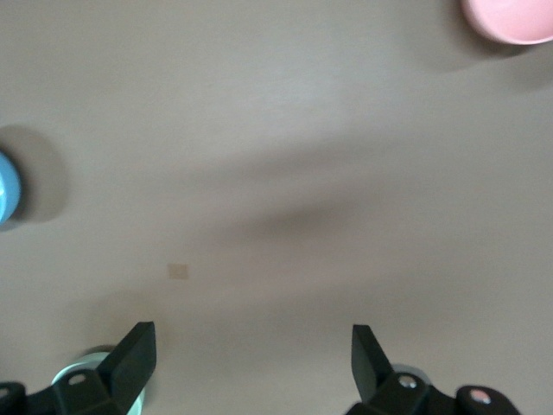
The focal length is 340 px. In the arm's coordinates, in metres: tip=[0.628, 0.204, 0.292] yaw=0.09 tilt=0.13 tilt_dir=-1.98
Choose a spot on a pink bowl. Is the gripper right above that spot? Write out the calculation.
Pink bowl: pixel (517, 22)
Going straight down, the gripper lands at: (281, 203)
Offset right in the image ≈ 0.267 m
Offset up in the image ≈ 0.214 m
Image right, in the arm's axes = (cos(yaw), sin(yaw)) = (cos(0.09), sin(0.09)) = (0.996, 0.090)
Image up, in the arm's axes = (-sin(yaw), cos(yaw)) = (-0.090, 0.996)
Move = offset right * image right + offset up * image up = 0.267 * (0.996, 0.090) + 0.214 * (-0.090, 0.996) = (0.247, 0.237) m
New position = tip + move = (0.628, 0.204) + (0.247, 0.237) = (0.875, 0.441) m
Distance to move = sqrt(0.247^2 + 0.237^2) = 0.342 m
Lined up (within 0.02 m)? 0.342 >= 0.02, so no
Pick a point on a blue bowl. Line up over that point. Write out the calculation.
Blue bowl: pixel (10, 183)
Going straight down, the gripper lands at: (281, 203)
Offset right in the image ≈ -0.347 m
Offset up in the image ≈ 0.034 m
Image right, in the arm's axes = (cos(yaw), sin(yaw)) = (cos(0.09), sin(0.09)) = (0.996, 0.090)
Image up, in the arm's axes = (-sin(yaw), cos(yaw)) = (-0.090, 0.996)
Move = offset right * image right + offset up * image up = -0.347 * (0.996, 0.090) + 0.034 * (-0.090, 0.996) = (-0.349, 0.003) m
New position = tip + move = (0.628, 0.204) + (-0.349, 0.003) = (0.279, 0.207) m
Distance to move = sqrt((-0.349)^2 + 0.003^2) = 0.349 m
Lined up already (within 0.02 m)? 0.349 >= 0.02, so no
